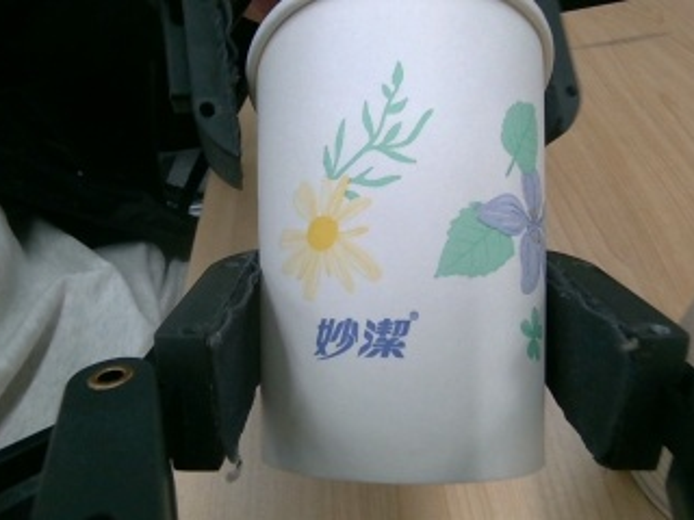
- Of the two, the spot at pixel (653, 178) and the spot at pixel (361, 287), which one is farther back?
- The spot at pixel (653, 178)
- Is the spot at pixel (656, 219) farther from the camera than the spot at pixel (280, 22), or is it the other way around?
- The spot at pixel (656, 219)
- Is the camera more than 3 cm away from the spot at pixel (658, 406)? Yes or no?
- Yes
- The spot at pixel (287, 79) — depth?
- 8.1 cm
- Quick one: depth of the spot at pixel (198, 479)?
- 21.7 cm
